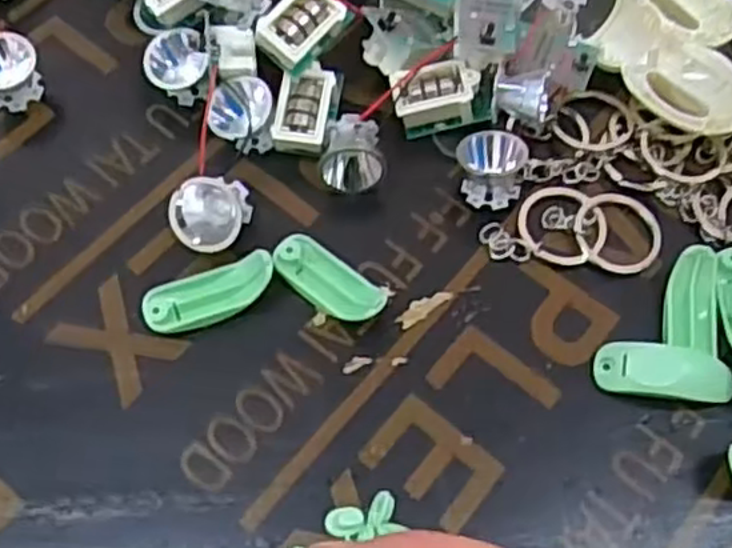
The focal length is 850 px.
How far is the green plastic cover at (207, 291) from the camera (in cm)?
26.5
